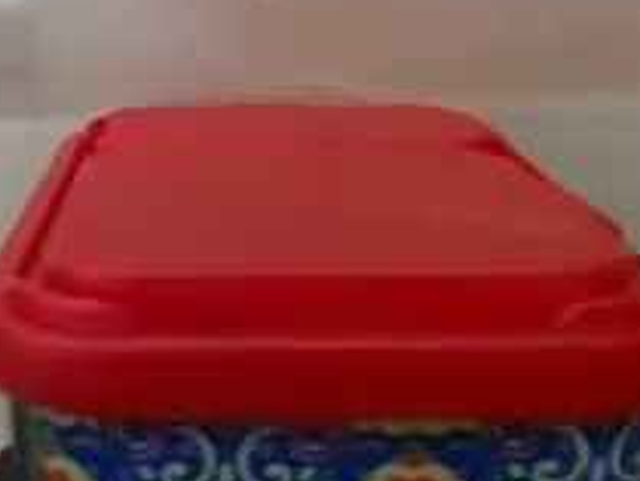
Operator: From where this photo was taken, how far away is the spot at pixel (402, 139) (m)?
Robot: Estimated at 0.10m.
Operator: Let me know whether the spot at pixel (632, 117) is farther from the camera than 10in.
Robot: No.
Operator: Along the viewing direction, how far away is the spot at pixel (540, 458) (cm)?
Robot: Somewhere near 6cm.
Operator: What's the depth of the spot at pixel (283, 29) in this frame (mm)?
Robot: The spot at pixel (283, 29) sits about 121mm away.
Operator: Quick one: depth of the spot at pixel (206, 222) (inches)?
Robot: Approximately 3in.
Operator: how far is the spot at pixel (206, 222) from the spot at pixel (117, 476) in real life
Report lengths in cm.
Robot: Looks like 2cm.
